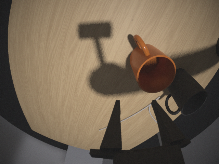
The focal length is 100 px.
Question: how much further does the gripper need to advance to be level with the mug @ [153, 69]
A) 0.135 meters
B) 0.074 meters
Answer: A)

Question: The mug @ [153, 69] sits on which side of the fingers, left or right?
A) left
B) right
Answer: B)

